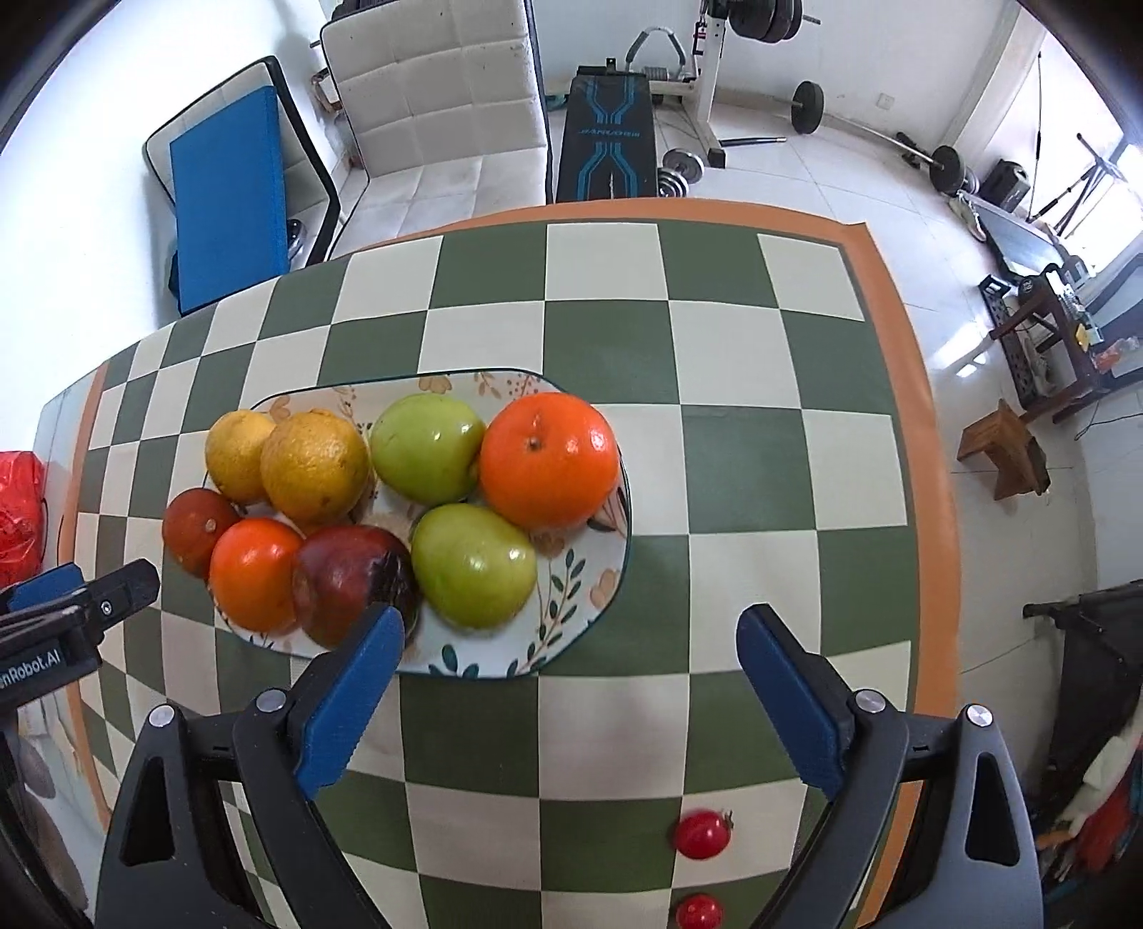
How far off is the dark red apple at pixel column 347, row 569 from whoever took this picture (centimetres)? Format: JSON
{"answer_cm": 16.9}
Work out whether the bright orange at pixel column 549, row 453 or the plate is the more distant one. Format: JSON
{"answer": "plate"}
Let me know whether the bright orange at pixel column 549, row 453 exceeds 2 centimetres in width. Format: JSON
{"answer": true}
